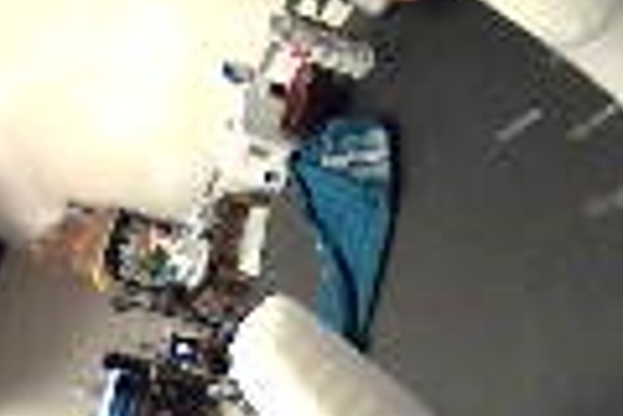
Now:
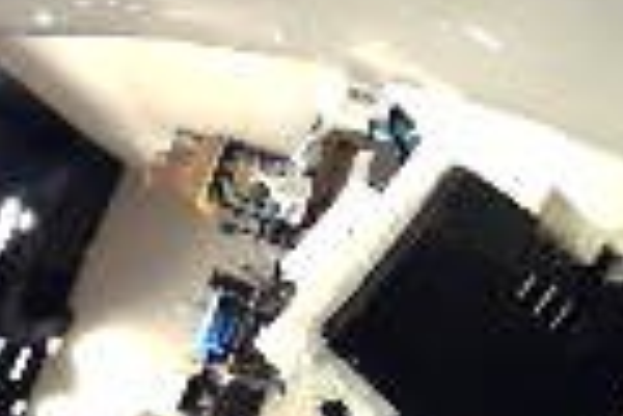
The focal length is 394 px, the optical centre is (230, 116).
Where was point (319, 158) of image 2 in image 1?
[215, 220]
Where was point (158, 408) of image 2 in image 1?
out of view
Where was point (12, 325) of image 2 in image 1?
out of view
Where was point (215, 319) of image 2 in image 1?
[115, 401]
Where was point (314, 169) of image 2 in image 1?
[210, 231]
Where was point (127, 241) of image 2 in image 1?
[11, 327]
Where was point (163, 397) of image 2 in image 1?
out of view
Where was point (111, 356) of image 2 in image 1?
out of view
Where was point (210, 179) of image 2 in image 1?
[103, 251]
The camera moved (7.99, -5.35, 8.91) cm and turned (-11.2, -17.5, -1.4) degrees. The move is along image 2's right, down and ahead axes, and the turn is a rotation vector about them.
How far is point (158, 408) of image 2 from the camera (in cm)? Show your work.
Same point in image 1: out of view, so can't triangulate
Depth ≈ 471.4 cm
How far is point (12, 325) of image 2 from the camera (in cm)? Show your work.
Same point in image 1: out of view, so can't triangulate
Depth ≈ 438.7 cm
